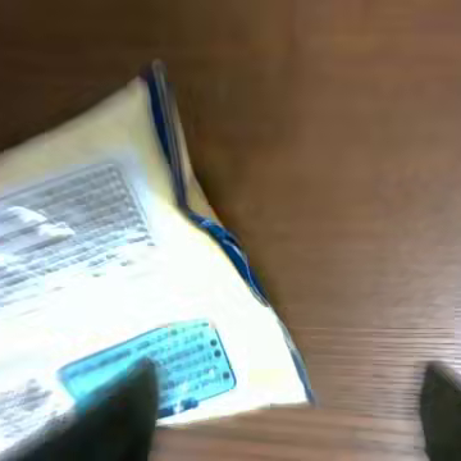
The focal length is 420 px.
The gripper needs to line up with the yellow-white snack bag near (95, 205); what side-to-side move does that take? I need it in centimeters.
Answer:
In the left-right direction, the yellow-white snack bag near (95, 205) is displaced from the claw by 6.5 centimeters to the left.
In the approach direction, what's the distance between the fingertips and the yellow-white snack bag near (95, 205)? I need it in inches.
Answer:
Counting only the direction the gripper points, the yellow-white snack bag near (95, 205) is ahead of the jaw tips by 2.3 inches.
